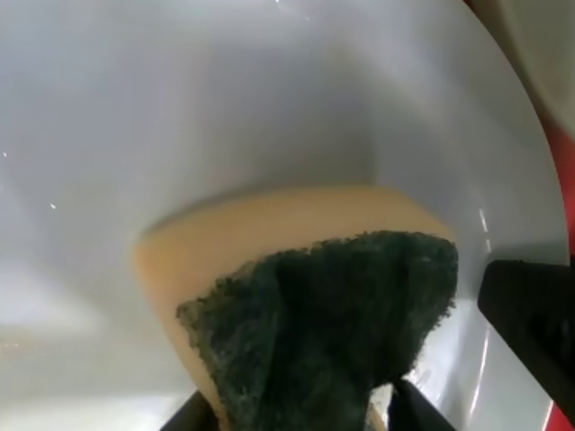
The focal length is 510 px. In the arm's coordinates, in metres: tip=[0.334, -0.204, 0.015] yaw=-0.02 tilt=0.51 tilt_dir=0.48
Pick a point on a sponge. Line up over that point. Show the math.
Sponge: pixel (325, 313)
Where the gripper would land: (306, 408)
Offset right in the image ~ -0.001 m
Offset up in the image ~ 0.023 m
Image right, in the arm's axes = (cos(yaw), sin(yaw)) = (cos(-0.02), sin(-0.02)) = (1.000, -0.020)
Image up, in the arm's axes = (-sin(yaw), cos(yaw)) = (0.020, 1.000)
Move = offset right * image right + offset up * image up = -0.001 * (1.000, -0.020) + 0.023 * (0.020, 1.000) = (-0.001, 0.023) m
New position = tip + move = (0.334, -0.204) + (-0.001, 0.023) = (0.333, -0.181) m
Length of the move = sqrt((-0.001)**2 + 0.023**2) = 0.023 m
Lined up before moving (within 0.02 m)? 0.023 >= 0.02, so no
